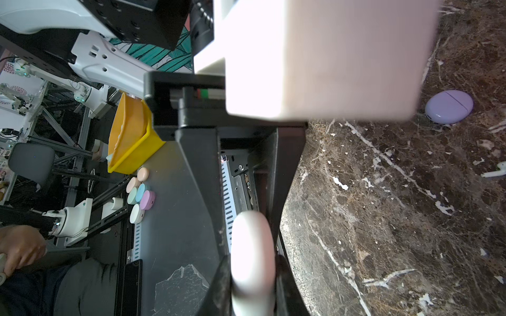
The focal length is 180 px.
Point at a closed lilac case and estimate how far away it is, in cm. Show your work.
Pixel: (448, 107)
Edges: (445, 90), (452, 123)
Apparent size = √((452 - 445)² + (123 - 90)²) = 34 px
Physical size ≈ 4.9 cm
Depth = focal length × physical size / apparent size = 180 × 4.9 / 34 = 25.9 cm
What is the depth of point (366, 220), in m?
0.296
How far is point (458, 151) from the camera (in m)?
0.263
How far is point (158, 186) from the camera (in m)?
0.595
